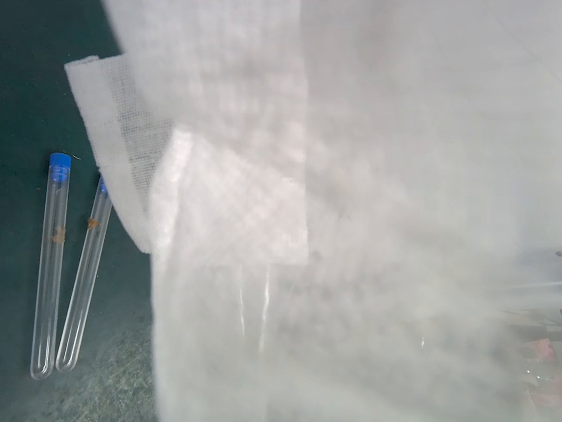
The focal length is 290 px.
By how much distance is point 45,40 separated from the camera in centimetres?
24.0

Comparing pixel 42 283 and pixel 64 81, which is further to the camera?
pixel 64 81

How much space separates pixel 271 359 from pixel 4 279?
0.697 feet

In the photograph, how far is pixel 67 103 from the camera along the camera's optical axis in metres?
0.242

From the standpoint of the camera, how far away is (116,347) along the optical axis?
22.7 centimetres

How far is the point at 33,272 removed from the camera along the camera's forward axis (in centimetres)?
19.2

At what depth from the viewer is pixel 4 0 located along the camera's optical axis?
220mm

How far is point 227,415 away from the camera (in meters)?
0.222

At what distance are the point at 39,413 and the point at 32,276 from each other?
0.287 feet

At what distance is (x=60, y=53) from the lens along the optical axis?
9.79 inches

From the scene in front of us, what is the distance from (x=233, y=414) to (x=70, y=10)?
387 millimetres

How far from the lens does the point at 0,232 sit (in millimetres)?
182

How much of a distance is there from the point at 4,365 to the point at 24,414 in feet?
0.109

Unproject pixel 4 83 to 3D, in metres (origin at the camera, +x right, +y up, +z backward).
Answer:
(-0.223, 0.096, -0.205)

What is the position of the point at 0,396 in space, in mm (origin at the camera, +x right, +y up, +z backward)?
(-180, -112, -163)

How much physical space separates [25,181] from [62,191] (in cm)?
2.5

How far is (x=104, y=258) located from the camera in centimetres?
23.5

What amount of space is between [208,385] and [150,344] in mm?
63

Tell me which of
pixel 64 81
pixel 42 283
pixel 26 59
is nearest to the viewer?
pixel 42 283

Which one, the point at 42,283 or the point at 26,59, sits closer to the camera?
the point at 42,283

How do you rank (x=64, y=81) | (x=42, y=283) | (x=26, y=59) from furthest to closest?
(x=64, y=81)
(x=26, y=59)
(x=42, y=283)

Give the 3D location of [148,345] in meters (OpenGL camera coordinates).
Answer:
(-0.121, -0.114, -0.249)

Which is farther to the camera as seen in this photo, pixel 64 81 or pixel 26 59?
pixel 64 81
